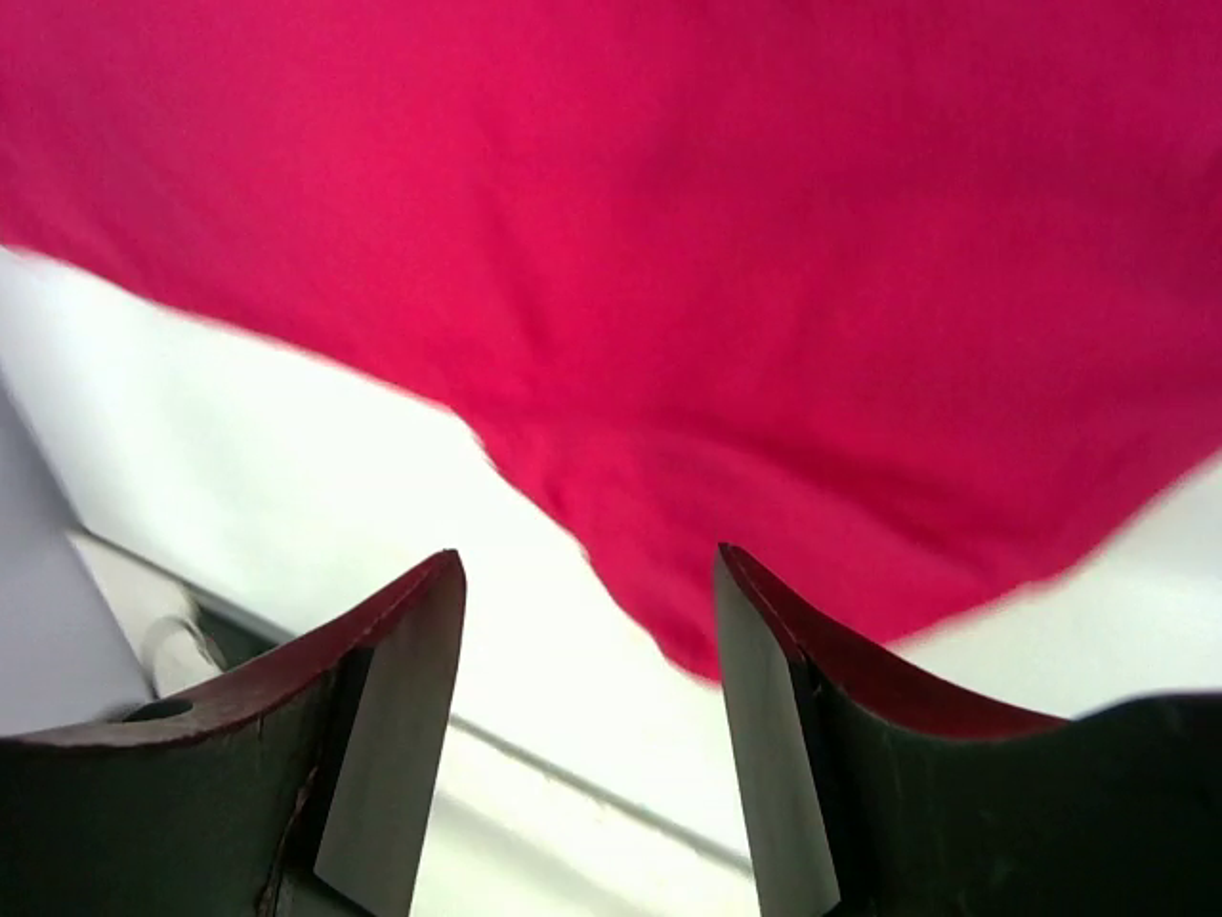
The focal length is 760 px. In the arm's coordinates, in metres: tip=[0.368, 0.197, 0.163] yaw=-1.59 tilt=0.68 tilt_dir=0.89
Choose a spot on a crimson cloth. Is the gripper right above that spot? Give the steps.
Crimson cloth: at (837, 287)
Going straight down, the gripper lands at: (810, 370)
Error right in the image ≈ 0.006 m
Error up in the image ≈ 0.028 m
Image right, in the arm's axes = (cos(yaw), sin(yaw)) = (cos(-1.59), sin(-1.59)) = (-0.019, -1.000)
Image up, in the arm's axes = (-sin(yaw), cos(yaw)) = (1.000, -0.019)
Move = error right × image right + error up × image up = 0.006 × (-0.019, -1.000) + 0.028 × (1.000, -0.019) = (0.028, -0.007) m
Target = tip + move = (0.368, 0.197) + (0.028, -0.007) = (0.396, 0.190) m
Distance to move = √(0.028² + (-0.007)²) = 0.029 m
Lined up (within 0.02 m)? 0.029 ≥ 0.02, so no
